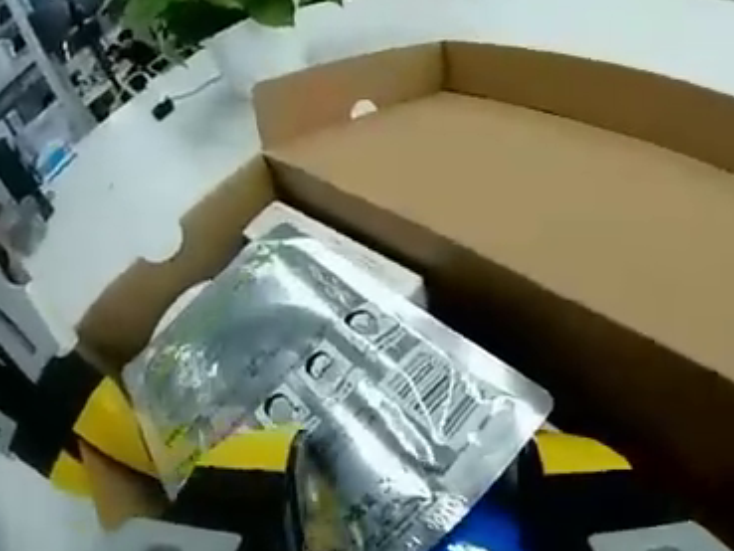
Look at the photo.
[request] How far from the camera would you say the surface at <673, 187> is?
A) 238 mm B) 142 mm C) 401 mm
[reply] B
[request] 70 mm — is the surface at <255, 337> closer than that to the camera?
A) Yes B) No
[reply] B
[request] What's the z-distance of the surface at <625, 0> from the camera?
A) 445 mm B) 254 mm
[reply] A
